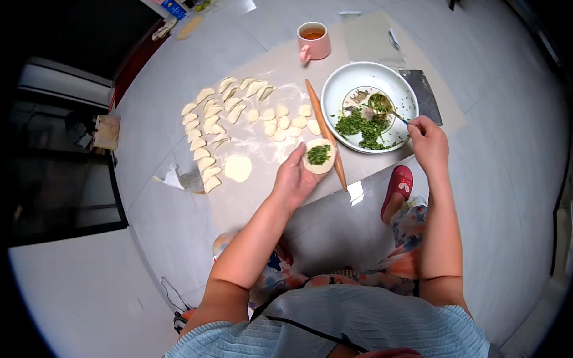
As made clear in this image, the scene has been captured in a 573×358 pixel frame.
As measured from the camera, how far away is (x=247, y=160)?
20.92 inches

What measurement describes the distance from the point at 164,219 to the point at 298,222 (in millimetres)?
847

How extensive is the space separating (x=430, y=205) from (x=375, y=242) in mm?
515

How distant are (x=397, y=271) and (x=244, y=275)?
348 mm

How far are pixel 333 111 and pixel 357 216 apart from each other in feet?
1.569

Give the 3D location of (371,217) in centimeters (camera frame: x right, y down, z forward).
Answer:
(35.5, 16.2, 74.3)

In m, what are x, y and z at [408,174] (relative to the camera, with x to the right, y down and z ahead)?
(0.497, -0.019, 0.683)

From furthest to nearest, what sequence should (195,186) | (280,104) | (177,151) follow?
1. (177,151)
2. (195,186)
3. (280,104)

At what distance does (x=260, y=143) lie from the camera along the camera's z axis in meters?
0.525

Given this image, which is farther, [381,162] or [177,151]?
[177,151]

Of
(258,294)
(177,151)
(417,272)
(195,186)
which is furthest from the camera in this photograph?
(177,151)

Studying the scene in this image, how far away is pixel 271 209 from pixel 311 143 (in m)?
0.156

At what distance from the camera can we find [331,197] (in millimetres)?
798

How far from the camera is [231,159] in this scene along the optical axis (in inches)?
21.40

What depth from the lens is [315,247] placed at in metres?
0.801

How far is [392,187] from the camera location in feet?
2.313

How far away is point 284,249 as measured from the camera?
0.747 m

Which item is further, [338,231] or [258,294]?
[338,231]

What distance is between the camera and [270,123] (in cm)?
51.0

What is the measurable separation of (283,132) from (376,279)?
0.459 metres

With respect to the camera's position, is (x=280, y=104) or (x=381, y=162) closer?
(x=381, y=162)

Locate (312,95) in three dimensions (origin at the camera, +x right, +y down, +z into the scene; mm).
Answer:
(66, -221, 473)

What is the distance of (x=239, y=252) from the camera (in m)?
0.326
